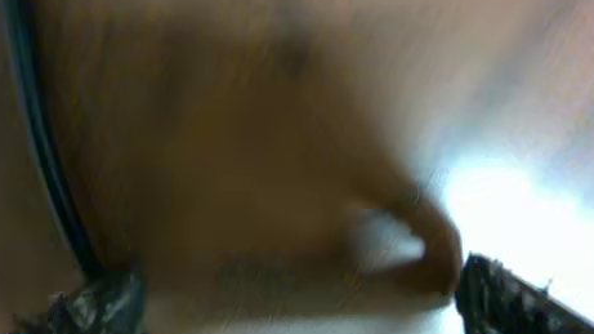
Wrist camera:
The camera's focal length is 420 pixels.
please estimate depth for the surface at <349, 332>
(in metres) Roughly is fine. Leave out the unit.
0.10
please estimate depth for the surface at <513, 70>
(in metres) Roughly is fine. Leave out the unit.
0.09
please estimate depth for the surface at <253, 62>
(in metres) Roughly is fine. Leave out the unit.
0.09
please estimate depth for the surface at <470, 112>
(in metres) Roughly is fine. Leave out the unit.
0.09
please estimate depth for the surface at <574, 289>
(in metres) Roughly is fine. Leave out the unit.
0.10
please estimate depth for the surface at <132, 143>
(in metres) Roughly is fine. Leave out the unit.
0.09
